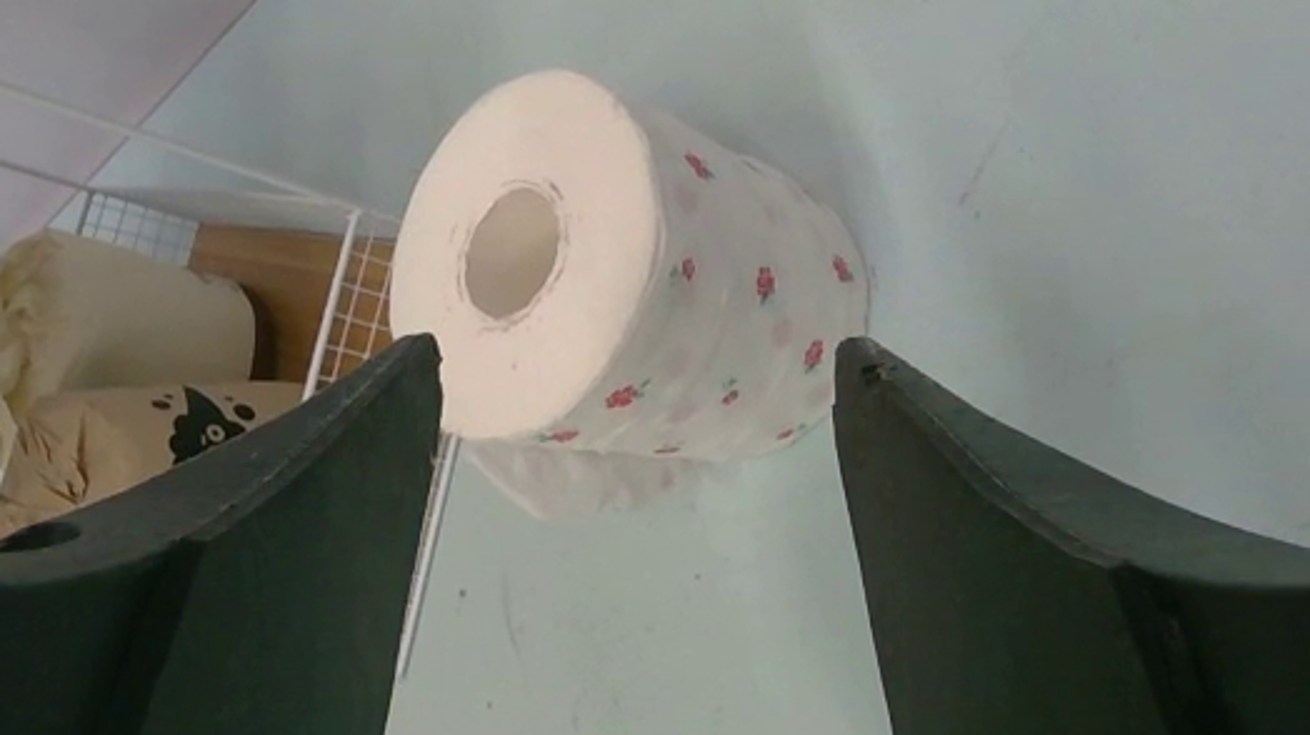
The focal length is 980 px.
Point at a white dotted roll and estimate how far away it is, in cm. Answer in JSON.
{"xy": [631, 276], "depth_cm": 24.0}
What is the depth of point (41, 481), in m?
0.396
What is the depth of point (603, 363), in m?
0.242
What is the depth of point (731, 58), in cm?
38.9
